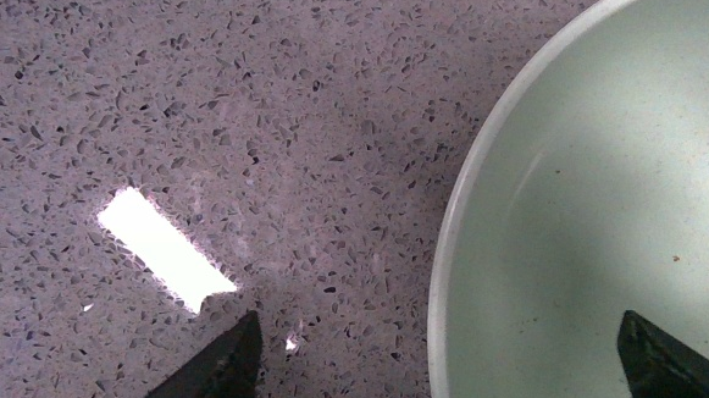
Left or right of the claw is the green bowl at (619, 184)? Right.
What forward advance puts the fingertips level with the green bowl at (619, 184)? 4.3 centimetres.
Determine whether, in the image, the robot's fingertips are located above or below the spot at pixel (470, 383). Above.
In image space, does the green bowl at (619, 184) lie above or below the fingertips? Above.
